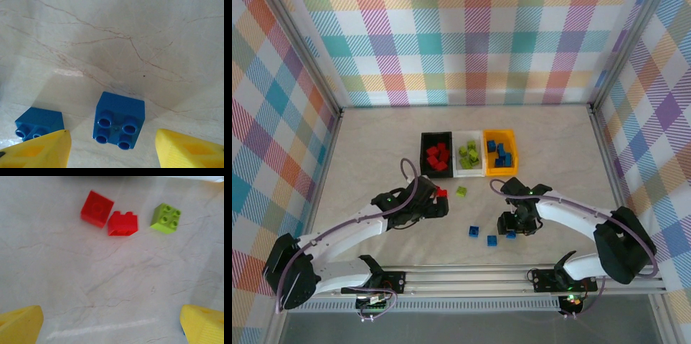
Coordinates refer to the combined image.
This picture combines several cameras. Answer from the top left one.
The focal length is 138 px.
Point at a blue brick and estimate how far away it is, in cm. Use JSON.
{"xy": [119, 120], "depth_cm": 8.8}
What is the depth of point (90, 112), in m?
0.11
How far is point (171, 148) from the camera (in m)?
0.07
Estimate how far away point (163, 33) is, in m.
0.08
